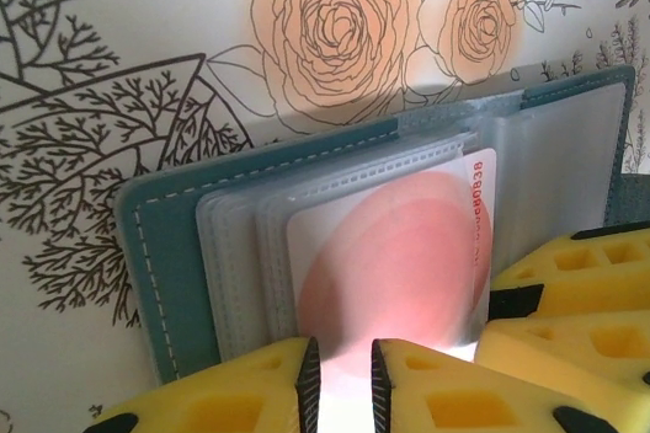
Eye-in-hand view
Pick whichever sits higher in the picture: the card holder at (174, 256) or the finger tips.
the card holder at (174, 256)
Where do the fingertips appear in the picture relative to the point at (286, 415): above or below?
above
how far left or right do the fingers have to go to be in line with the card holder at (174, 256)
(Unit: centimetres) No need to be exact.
3 left
